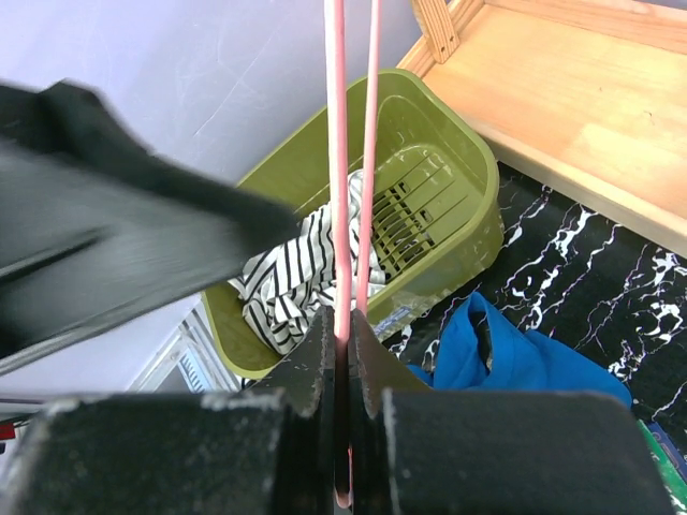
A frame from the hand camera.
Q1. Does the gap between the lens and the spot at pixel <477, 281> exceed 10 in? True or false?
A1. True

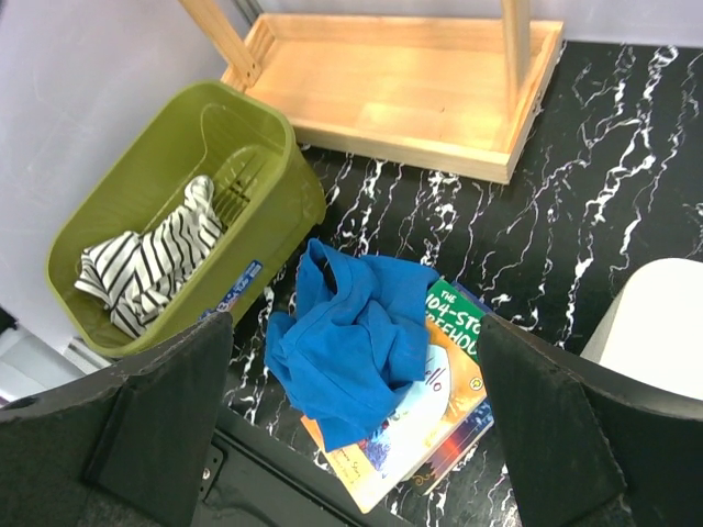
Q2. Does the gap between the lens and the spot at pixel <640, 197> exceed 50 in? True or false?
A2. False

